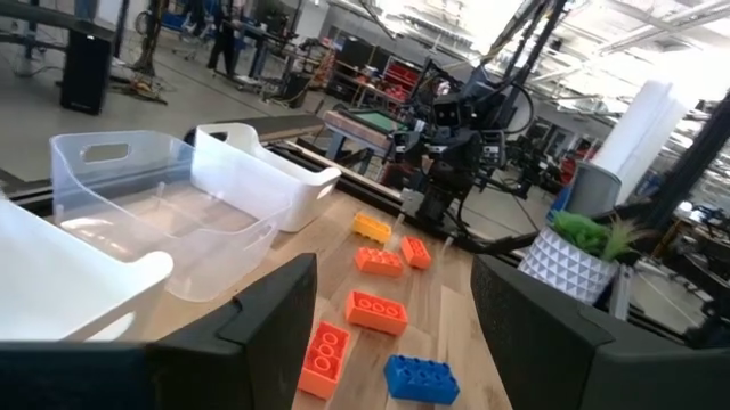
Query: Please, the length of the orange three-stud block at column 373, row 312? Use centimetres.
Result: 6.7 cm
Query: Tell me the width of the orange three-stud block at column 373, row 312 in the real world. Use centimetres.
Result: 3.6 cm
Query: Which one's nearer, the orange-yellow block at column 379, row 262 or the orange three-stud block at column 373, row 312?
Result: the orange three-stud block
